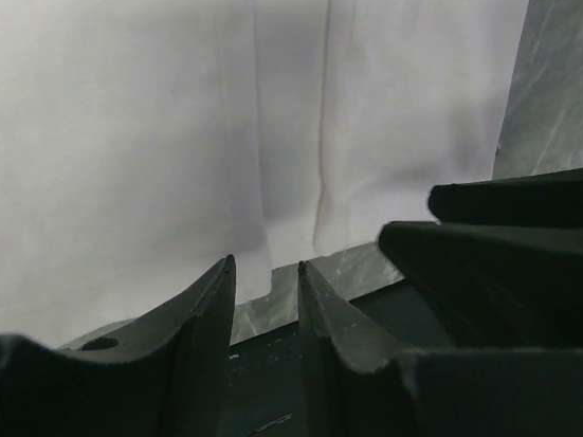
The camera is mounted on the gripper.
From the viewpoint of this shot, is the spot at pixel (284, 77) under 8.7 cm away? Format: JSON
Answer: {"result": false}
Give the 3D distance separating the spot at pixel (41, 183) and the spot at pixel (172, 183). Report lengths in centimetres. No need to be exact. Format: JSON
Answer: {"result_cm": 5}
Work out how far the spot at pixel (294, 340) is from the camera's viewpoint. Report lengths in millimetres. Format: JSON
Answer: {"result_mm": 241}
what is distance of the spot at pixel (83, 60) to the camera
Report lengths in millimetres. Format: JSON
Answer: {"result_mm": 140}
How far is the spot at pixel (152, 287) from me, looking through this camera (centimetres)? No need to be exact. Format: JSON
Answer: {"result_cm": 19}
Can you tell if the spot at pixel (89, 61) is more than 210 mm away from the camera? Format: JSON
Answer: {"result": false}
